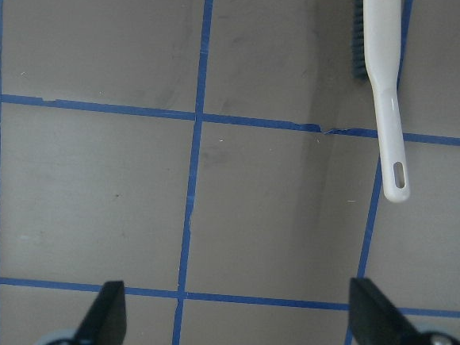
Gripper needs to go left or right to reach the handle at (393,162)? right
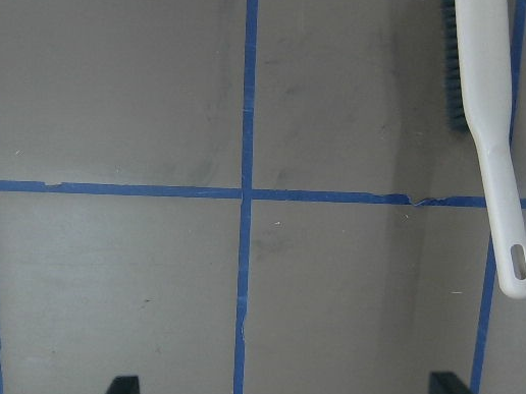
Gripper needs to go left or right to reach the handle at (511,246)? right
